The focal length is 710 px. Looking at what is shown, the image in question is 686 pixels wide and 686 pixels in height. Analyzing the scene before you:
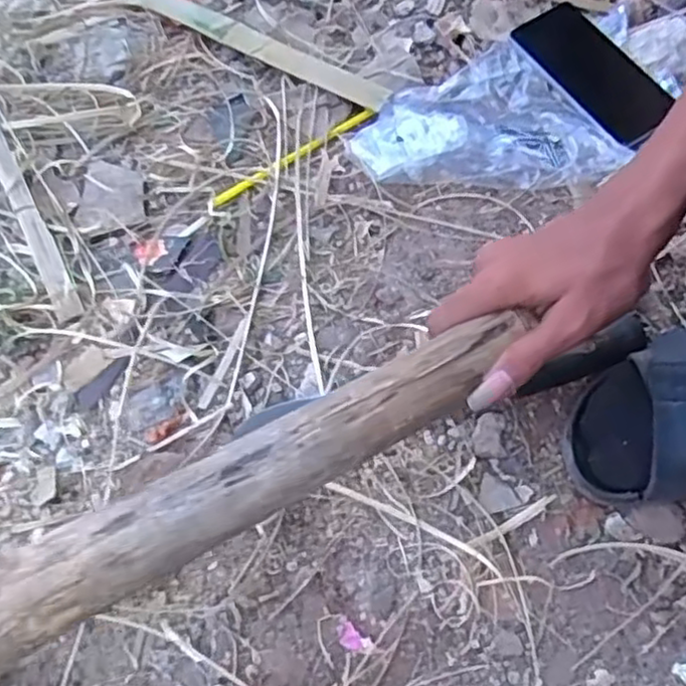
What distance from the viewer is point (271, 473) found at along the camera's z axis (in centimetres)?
33.2

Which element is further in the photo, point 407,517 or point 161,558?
point 407,517

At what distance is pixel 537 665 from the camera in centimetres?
41.3

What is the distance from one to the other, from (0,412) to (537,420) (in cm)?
36.6

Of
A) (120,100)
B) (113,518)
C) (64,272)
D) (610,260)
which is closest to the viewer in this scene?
(113,518)

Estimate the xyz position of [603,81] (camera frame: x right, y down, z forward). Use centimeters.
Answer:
(26.9, -26.9, 70.7)

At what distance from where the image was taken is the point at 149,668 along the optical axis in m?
0.418

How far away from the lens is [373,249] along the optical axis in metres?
0.560

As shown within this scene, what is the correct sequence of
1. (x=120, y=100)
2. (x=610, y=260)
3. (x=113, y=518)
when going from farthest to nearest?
(x=120, y=100) > (x=610, y=260) > (x=113, y=518)

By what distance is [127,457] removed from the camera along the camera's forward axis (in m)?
0.476

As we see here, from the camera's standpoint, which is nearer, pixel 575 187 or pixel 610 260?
pixel 610 260

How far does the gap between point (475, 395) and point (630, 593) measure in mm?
176

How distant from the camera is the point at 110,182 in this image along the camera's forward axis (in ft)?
1.902

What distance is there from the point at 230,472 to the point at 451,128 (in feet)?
1.250

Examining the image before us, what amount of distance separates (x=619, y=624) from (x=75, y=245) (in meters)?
0.457

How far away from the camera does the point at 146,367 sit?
0.501 meters

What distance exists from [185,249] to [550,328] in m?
0.300

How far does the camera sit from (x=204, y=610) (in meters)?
0.428

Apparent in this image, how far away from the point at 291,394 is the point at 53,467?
15.9 cm

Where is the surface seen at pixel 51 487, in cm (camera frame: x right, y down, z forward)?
(-18.4, 9.2, 46.5)

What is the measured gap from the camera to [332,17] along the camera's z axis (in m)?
0.689

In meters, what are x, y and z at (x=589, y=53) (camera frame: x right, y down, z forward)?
(0.250, -0.292, 0.692)

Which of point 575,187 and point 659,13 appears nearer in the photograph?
point 575,187
